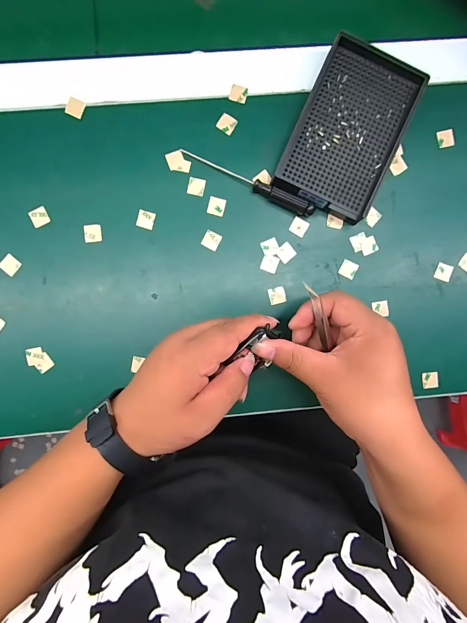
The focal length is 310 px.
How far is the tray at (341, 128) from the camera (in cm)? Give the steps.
Edges: (386, 52), (315, 207)
True size parallel to the image plane: about 15.5 cm
Size in the image = sqrt((386 - 315)^2 + (207 - 52)^2) = 170 px
Distance from the camera = focal length * true size / size in the image = 310 * 15.5 / 170 = 28.3 cm
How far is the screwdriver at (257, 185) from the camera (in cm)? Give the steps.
Edges: (179, 151), (315, 211)
True size parallel to the image plane: about 13.5 cm
Size in the image = sqrt((315 - 179)^2 + (211 - 151)^2) = 149 px
Distance from the camera = focal length * true size / size in the image = 310 * 13.5 / 149 = 28.1 cm
